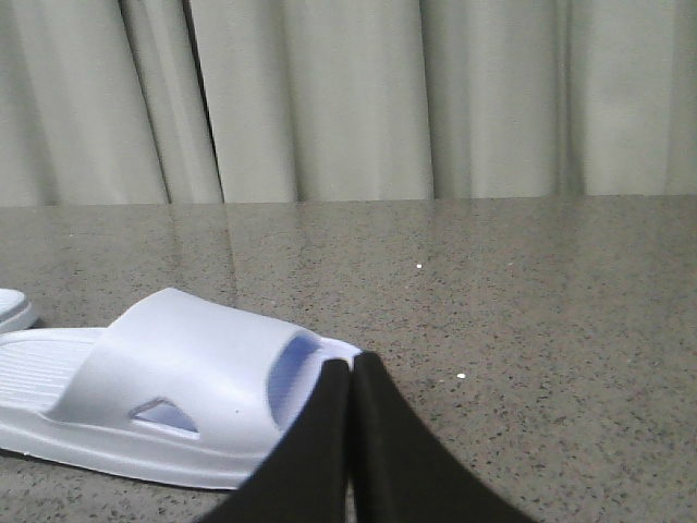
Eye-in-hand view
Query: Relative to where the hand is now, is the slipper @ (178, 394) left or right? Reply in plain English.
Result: left
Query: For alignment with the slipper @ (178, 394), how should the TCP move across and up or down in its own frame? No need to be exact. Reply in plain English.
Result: Move the gripper 0.07 metres to the left and 0.07 metres down.
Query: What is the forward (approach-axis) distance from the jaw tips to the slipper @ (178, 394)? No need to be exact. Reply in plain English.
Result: About 0.09 metres.
